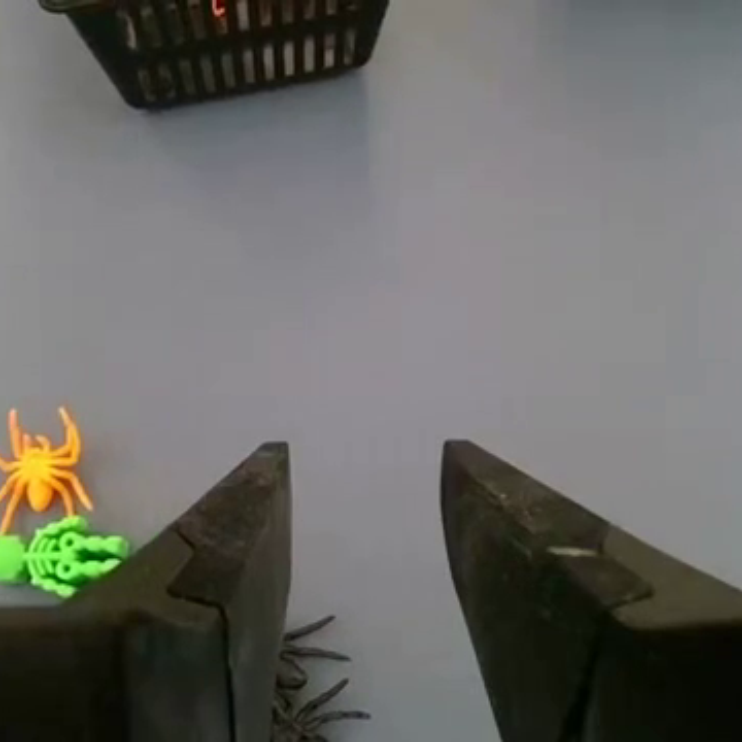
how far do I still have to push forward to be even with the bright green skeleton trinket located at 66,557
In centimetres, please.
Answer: about 3.7 cm
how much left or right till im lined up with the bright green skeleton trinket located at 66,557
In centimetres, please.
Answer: left by 6.6 cm
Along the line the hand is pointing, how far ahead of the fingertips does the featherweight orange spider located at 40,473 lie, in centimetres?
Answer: about 5.6 cm
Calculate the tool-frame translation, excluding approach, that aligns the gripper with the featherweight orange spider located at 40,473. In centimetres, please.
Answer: left by 7.7 cm, down by 3.0 cm
